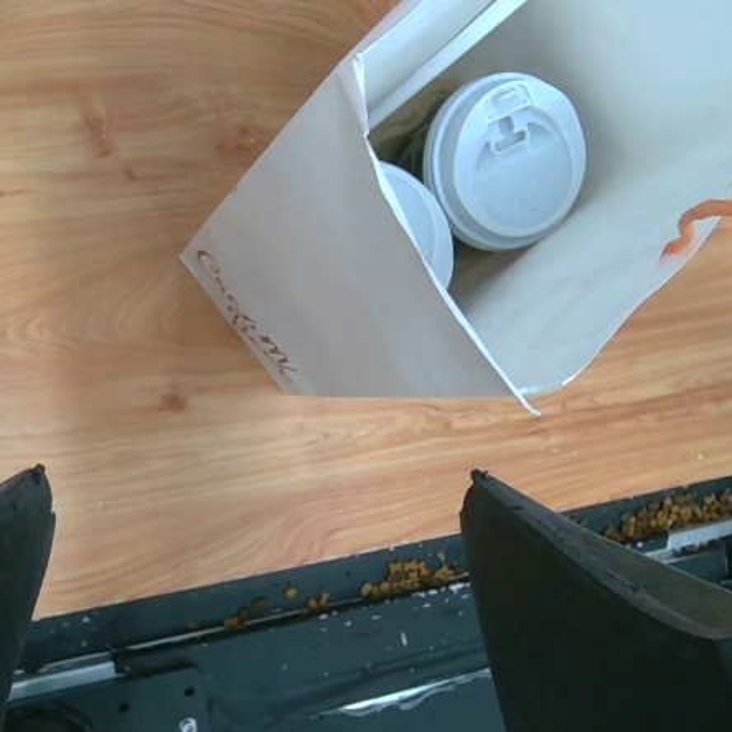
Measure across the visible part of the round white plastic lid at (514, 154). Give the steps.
Actual size ≈ 8.4 cm
Endpoints: (439, 199), (578, 117)
Size in pixels = √((578 - 439)² + (199 - 117)²) = 161 px
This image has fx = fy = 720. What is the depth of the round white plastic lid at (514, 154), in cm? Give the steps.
Distance = focal length × actual size / size in pixels = 720 × 8.4 / 161 = 37.6 cm
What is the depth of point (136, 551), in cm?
43.5
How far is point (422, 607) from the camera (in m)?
0.48
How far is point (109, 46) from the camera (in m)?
0.43
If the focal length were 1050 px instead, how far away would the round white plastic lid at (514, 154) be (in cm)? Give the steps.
Distance = focal length × actual size / size in pixels = 1050 × 8.4 / 161 = 54.8 cm
